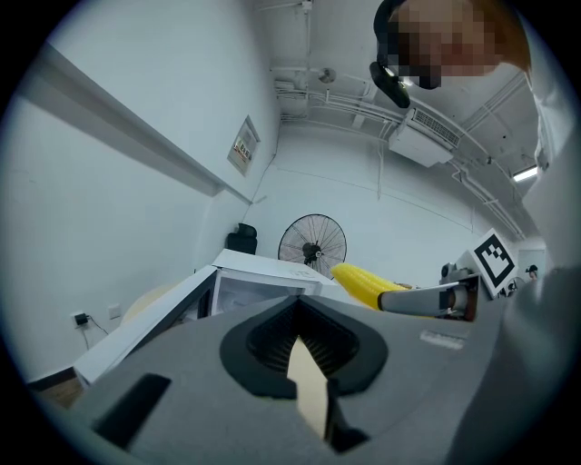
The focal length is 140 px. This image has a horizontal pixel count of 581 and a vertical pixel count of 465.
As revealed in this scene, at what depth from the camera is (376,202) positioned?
1828mm

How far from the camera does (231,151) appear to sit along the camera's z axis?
1.129 m

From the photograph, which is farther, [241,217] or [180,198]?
[241,217]

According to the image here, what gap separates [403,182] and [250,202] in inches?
96.10

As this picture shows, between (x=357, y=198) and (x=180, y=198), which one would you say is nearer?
(x=180, y=198)

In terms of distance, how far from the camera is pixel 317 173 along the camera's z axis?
191.7 centimetres

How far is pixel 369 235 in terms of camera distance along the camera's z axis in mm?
1804

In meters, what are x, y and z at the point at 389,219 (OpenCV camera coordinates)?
(1.453, -0.172, 1.798)

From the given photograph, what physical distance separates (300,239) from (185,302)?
1.244m

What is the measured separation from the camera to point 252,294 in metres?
0.610

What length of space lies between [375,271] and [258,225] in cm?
180.9

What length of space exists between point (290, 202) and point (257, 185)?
53.6 cm

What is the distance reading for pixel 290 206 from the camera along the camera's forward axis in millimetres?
1905

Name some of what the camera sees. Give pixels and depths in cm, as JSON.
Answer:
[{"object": "fan", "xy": [312, 244], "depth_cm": 139.5}]

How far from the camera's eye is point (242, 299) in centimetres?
56.3

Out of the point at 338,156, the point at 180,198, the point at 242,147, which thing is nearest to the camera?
the point at 180,198

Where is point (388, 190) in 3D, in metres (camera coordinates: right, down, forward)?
(1.474, -0.628, 1.826)

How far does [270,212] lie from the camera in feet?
6.284
